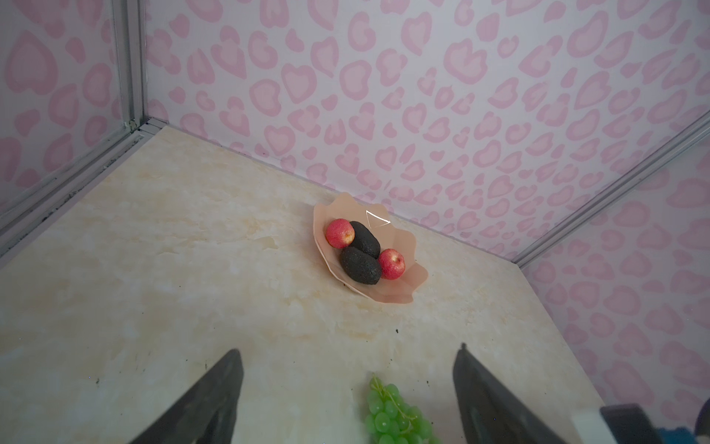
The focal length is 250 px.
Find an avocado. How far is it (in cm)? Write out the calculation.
Location: (361, 267)
Edges: (340, 256), (379, 277)
Span in pixels = sqrt((379 - 340)**2 + (277 - 256)**2) = 44 px
True span ~ 8.1 cm
Depth = focal length * true span / span in pixels = 250 * 8.1 / 44 = 46.0 cm
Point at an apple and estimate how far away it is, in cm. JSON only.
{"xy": [390, 259], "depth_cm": 47.5}
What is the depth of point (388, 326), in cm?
45.0
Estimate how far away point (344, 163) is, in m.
0.646
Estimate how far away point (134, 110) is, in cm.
51.7
